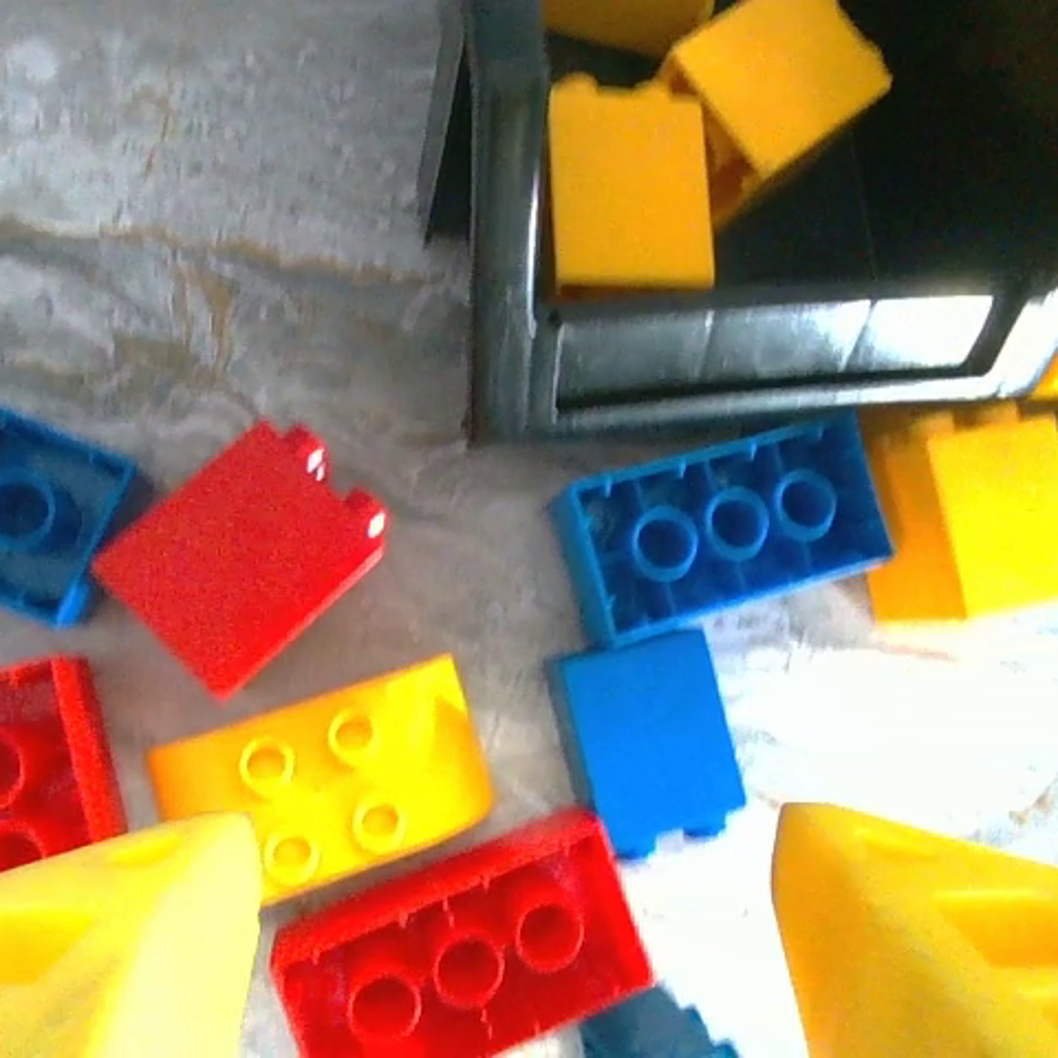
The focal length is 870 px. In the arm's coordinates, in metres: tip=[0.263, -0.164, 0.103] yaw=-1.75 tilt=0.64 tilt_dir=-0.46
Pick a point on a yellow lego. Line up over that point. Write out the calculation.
Yellow lego: pixel (360, 776)
Where the gripper would land: (436, 778)
Gap right in the picture: about -0.014 m
Gap up in the picture: about 0.000 m
Picture right, in the arm's axes = (cos(yaw), sin(yaw)) = (cos(-1.75), sin(-1.75)) = (-0.178, -0.984)
Picture up, in the arm's axes = (-sin(yaw), cos(yaw)) = (0.984, -0.178)
Move = gap right * picture right + gap up * picture up = -0.014 * (-0.178, -0.984) + 0.000 * (0.984, -0.178) = (0.002, 0.014) m
Goal = tip + move = (0.263, -0.164) + (0.002, 0.014) = (0.265, -0.150) m
Distance to move = sqrt(0.002^2 + 0.014^2) = 0.014 m
Already lined up (within 0.02 m)? 0.014 < 0.02, so yes
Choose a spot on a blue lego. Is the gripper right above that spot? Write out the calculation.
Blue lego: pixel (644, 732)
Where the gripper would land: (436, 778)
Gap right in the picture: about 0.041 m
Gap up in the picture: about 0.007 m
Picture right, in the arm's axes = (cos(yaw), sin(yaw)) = (cos(-1.75), sin(-1.75)) = (-0.178, -0.984)
Picture up, in the arm's axes = (-sin(yaw), cos(yaw)) = (0.984, -0.178)
Move = gap right * picture right + gap up * picture up = 0.041 * (-0.178, -0.984) + 0.007 * (0.984, -0.178) = (0.000, -0.042) m
Goal = tip + move = (0.263, -0.164) + (0.000, -0.042) = (0.263, -0.206) m
Distance to move = sqrt(0.000^2 + (-0.042)^2) = 0.042 m
Lined up (within 0.02 m)? 0.042 >= 0.02, so no
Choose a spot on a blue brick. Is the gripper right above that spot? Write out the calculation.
Blue brick: pixel (682, 538)
Where the gripper would land: (436, 778)
Gap right in the picture: about 0.048 m
Gap up in the picture: about 0.046 m
Picture right, in the arm's axes = (cos(yaw), sin(yaw)) = (cos(-1.75), sin(-1.75)) = (-0.178, -0.984)
Picture up, in the arm's axes = (-sin(yaw), cos(yaw)) = (0.984, -0.178)
Move = gap right * picture right + gap up * picture up = 0.048 * (-0.178, -0.984) + 0.046 * (0.984, -0.178) = (0.037, -0.055) m
Goal = tip + move = (0.263, -0.164) + (0.037, -0.055) = (0.300, -0.219) m
Distance to move = sqrt(0.037^2 + (-0.055)^2) = 0.066 m
Lined up (within 0.02 m)? 0.066 >= 0.02, so no
